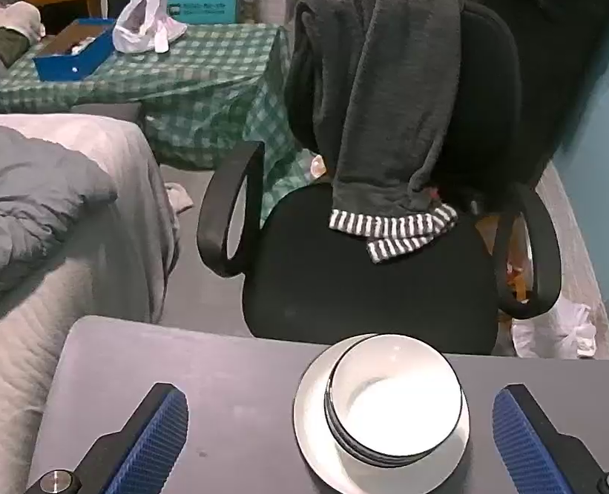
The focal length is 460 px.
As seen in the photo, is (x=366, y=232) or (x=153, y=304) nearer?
(x=366, y=232)

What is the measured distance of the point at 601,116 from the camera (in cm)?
90.1

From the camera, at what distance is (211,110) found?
4.902ft

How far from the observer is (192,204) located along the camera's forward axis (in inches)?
61.25

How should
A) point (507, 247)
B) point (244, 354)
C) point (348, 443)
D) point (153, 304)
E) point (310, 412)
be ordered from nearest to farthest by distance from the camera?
point (348, 443), point (310, 412), point (244, 354), point (507, 247), point (153, 304)

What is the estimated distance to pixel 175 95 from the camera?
4.770 ft

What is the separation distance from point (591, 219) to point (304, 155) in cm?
105.6

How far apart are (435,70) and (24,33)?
67.81 inches

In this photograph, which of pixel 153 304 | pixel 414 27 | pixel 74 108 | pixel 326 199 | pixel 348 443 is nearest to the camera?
pixel 348 443

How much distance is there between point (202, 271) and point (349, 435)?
1.13m

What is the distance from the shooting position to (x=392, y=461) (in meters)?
0.33

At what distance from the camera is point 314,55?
30.39 inches

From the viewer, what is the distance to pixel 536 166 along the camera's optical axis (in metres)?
1.19

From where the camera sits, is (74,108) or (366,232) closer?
(366,232)

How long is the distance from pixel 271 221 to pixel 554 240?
1.748 ft

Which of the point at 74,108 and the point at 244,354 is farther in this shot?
the point at 74,108

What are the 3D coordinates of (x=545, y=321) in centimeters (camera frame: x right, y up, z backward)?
(53.8, -16.5, -91.0)

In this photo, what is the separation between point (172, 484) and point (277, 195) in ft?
4.04

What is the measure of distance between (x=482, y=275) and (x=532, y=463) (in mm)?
807

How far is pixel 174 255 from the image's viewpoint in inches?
55.26

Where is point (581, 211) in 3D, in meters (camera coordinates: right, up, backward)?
(0.699, 0.097, -0.999)

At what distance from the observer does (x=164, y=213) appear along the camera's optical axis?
134.0 centimetres

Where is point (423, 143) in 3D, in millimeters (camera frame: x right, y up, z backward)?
(231, 206, -859)
